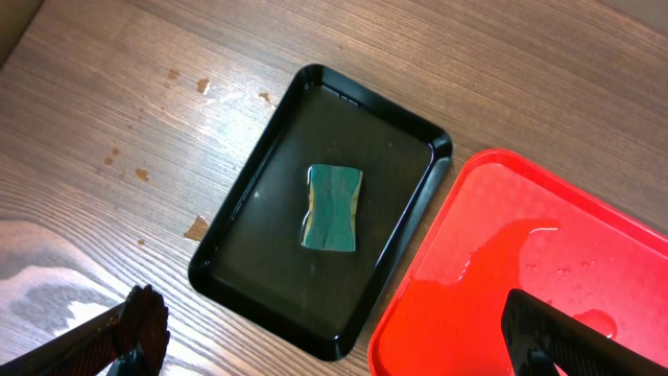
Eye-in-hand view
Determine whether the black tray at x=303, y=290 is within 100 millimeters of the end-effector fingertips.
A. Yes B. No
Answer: B. No
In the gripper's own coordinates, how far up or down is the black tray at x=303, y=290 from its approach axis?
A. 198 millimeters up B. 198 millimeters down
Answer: B. 198 millimeters down
